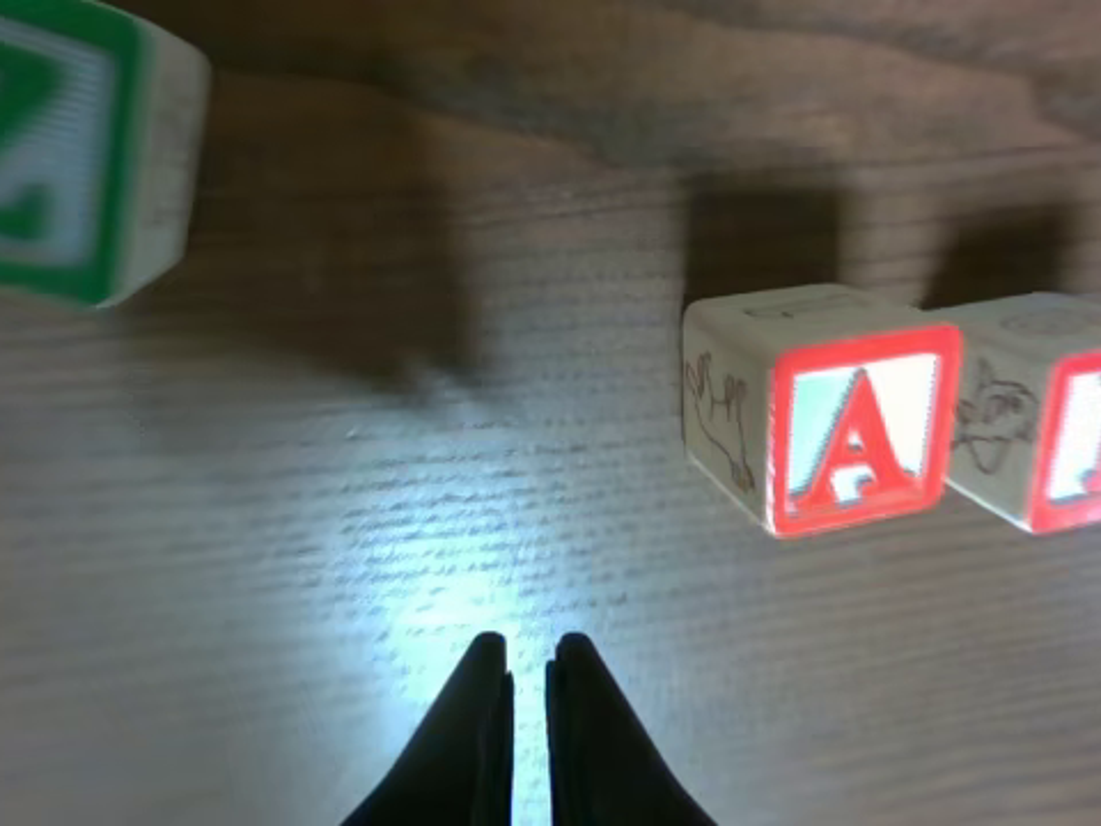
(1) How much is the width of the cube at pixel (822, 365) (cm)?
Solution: The cube at pixel (822, 365) is roughly 4 centimetres across.
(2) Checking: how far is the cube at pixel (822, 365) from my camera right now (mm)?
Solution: The distance between the lens and the cube at pixel (822, 365) is 101 millimetres.
